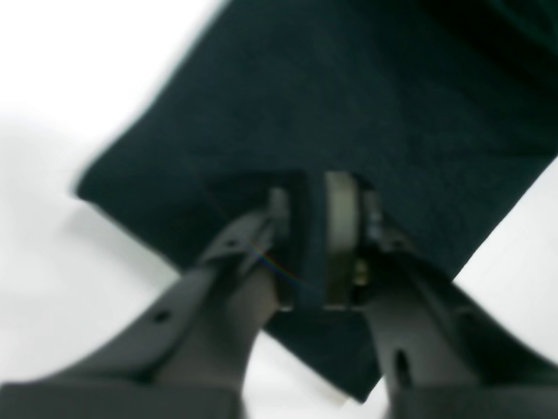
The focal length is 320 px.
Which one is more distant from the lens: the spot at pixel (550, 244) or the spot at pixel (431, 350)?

The spot at pixel (550, 244)

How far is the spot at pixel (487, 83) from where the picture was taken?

6.4 inches

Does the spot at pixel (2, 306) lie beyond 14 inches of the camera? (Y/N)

N

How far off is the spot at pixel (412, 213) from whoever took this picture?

6.3 inches

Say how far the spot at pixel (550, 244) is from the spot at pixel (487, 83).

4.1 inches

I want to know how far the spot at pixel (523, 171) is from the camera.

6.5 inches

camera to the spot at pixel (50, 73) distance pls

6.6 inches

